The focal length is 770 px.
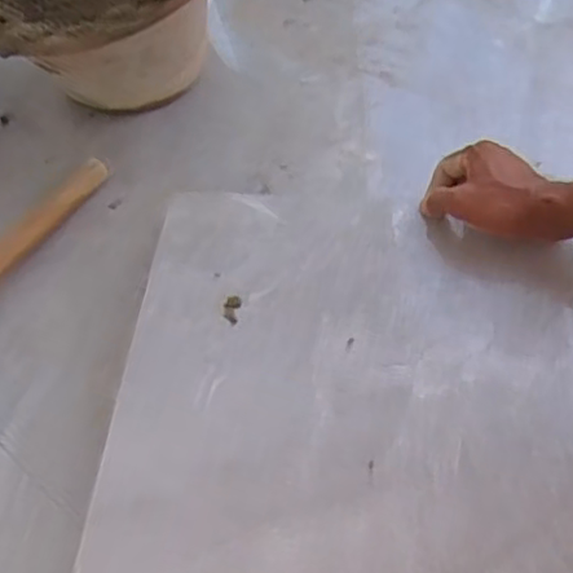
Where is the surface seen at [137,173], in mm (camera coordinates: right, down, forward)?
(-143, -110, 762)

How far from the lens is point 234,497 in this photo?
0.559 m

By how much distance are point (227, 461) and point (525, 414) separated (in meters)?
0.219

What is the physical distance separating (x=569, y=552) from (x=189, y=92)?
0.548m

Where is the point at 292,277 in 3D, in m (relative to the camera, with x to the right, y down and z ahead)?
(0.006, -0.008, 0.640)

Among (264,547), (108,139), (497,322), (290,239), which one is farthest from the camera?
(108,139)

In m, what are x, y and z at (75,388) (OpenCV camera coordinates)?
(-0.181, 0.087, 0.699)

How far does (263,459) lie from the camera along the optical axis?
0.568m

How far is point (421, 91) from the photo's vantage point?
2.556 feet

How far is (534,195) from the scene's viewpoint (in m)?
0.567

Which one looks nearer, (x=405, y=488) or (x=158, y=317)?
(x=405, y=488)

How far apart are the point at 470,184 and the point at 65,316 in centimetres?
38.9

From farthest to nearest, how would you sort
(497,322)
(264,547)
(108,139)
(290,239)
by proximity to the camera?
(108,139)
(290,239)
(497,322)
(264,547)

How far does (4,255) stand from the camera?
0.745m

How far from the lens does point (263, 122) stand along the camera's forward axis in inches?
30.64

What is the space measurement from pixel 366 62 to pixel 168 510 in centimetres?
49.7

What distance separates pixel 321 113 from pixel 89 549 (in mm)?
458

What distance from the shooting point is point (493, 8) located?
0.815 meters

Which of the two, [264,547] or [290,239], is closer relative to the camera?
[264,547]

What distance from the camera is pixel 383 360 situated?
0.593 m

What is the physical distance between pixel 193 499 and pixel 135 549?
0.048 m

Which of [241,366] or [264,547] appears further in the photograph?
[241,366]

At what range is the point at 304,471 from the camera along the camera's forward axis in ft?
1.835
